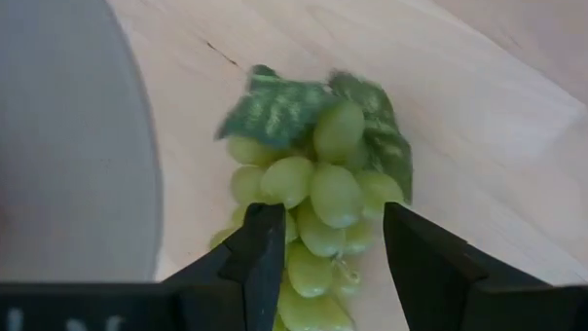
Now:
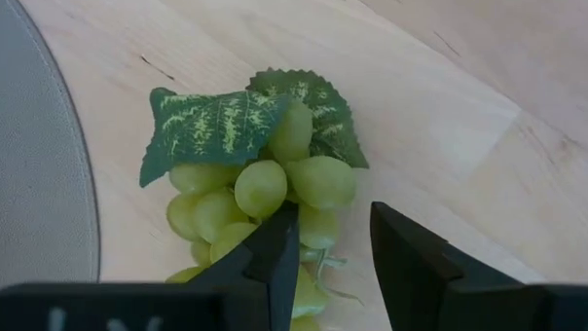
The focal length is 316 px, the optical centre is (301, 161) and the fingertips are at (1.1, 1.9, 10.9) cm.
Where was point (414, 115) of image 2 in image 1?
[469, 106]
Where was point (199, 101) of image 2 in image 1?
[272, 84]
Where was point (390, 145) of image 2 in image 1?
[442, 133]
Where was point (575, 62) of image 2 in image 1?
out of view
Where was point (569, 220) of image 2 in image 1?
out of view
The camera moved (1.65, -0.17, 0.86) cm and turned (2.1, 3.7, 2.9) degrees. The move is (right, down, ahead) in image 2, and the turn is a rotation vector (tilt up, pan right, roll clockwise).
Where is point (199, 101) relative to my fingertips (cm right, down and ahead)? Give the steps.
Same point in image 1: (272, 84)
Lens distortion: small
With the camera's turn undone = (272, 84) rotated by (-2.1, -3.7, -2.9) degrees = (248, 98)
Disparity in x = 248 - 199 = 49 px
Pixels from centre = 248 - 301 = -53 px
Depth = (focal length * move right - pixels from centre * move ahead) / disparity = (316 * 1.65 - (-53) * 0.86) / 49 = (521.4 - (-45.58)) / 49 = 566.98 / 49 = 11.6 cm
Right of the camera = (x - centre x) * depth / focal length = (199 - 301) * 11.6 / 316 = -3.7 cm
Down from the camera = (y - centre y) * depth / focal length = (101 - 161) * 11.6 / 316 = -2.2 cm
Offset = (right, down, depth) - fingertips = (-3.7, -2.2, 11.6) - (1.1, 1.9, 10.9) = (-4.8, -4.1, 0.7) cm
Between the fingers? no
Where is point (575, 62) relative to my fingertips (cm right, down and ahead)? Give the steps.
Same point in image 1: out of view, so can't triangulate
Depth by eye ~ 11.9 cm
Right of the camera ~ 10.5 cm
Down from the camera ~ -3.8 cm
Offset = (right, down, depth) - fingertips = (10.5, -3.8, 11.9) - (1.1, 1.9, 10.9) = (9.4, -5.7, 1.0) cm
Between the fingers? no
